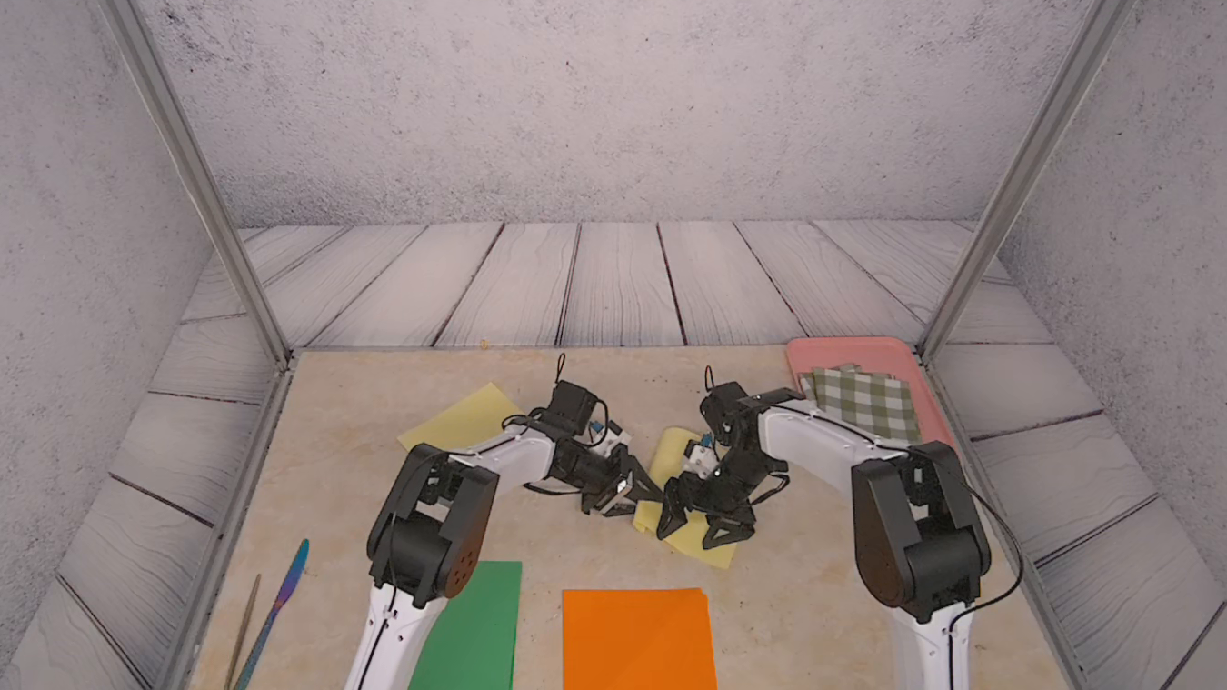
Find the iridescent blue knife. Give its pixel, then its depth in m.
(292, 581), 0.951 m
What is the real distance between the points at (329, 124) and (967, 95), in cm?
87.6
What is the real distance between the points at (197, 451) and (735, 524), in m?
0.776
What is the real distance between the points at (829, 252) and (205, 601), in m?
1.081
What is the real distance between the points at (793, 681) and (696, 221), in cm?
67.5
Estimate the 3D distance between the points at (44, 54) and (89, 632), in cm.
62.9
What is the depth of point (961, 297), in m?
1.154
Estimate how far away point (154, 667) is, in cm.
91.1
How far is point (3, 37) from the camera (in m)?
0.670
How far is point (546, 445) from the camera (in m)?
0.818
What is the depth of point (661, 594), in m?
0.940
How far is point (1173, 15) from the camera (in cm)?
76.4
